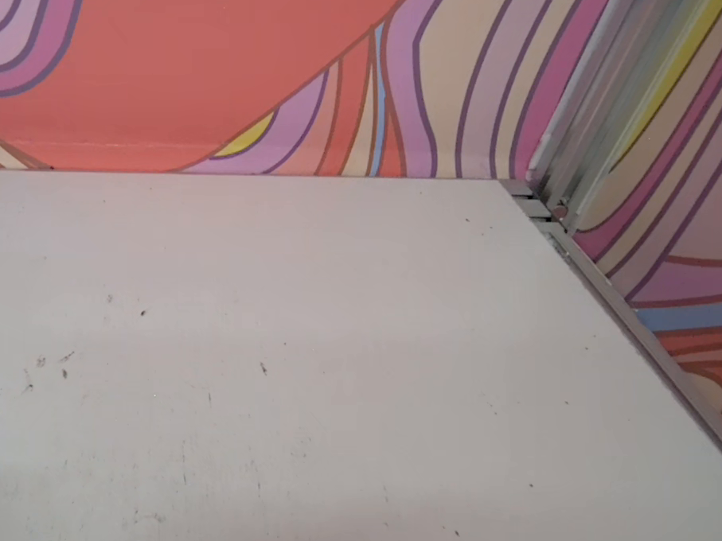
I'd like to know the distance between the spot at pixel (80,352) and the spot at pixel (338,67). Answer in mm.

277 mm

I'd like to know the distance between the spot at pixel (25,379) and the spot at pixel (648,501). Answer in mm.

289 mm

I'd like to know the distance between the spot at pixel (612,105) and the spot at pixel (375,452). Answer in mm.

333 mm

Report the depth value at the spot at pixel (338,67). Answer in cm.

42.4 cm

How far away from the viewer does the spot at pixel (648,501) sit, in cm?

26.9 cm

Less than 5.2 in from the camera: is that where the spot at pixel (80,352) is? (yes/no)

no

